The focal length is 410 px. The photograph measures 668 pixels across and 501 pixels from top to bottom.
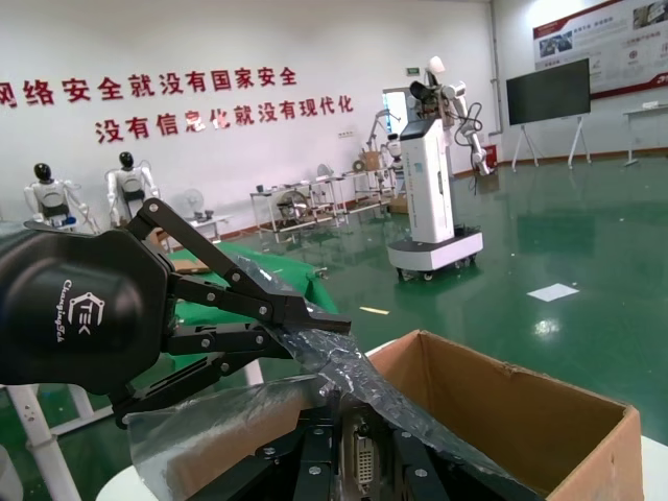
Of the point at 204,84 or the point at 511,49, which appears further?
the point at 511,49

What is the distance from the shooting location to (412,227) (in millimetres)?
3315

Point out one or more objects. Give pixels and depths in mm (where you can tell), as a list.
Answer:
- film (355, 377)
- box (511, 412): 416 mm

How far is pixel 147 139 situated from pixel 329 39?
310.9cm

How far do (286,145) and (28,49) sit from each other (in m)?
3.33

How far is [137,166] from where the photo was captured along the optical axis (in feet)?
18.00

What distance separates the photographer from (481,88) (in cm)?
757.3

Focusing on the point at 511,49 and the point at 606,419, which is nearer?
the point at 606,419

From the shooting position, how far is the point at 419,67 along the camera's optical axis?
694.1 cm

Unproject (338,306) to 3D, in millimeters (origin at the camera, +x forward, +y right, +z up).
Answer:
(3114, 19, -404)

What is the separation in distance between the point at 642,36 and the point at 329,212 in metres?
5.27

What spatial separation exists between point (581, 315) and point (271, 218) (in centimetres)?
451.2

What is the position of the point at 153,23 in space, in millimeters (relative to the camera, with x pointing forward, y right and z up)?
(5332, -2401, 3028)

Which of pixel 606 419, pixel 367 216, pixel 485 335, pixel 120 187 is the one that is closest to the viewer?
pixel 606 419

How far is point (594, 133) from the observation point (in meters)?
6.75

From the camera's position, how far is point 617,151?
6553 millimetres

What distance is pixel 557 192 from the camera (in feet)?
18.48

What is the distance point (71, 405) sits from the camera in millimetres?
2291
